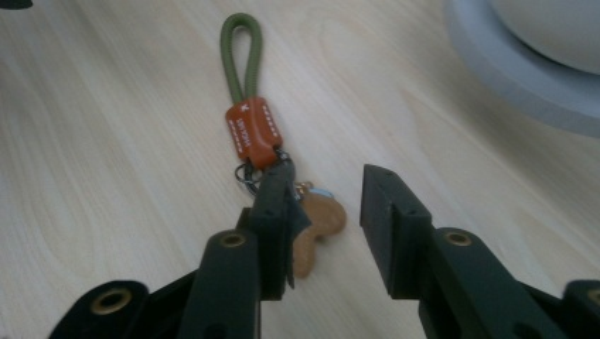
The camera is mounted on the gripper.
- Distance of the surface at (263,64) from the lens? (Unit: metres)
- roughly 0.191 metres
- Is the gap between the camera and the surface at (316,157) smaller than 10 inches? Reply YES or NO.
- YES
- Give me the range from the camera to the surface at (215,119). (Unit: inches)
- roughly 7.2 inches
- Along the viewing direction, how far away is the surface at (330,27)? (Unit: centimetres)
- roughly 19.4 centimetres
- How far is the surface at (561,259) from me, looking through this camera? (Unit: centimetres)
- roughly 14.0 centimetres
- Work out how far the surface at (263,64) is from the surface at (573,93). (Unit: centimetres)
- roughly 16.4 centimetres
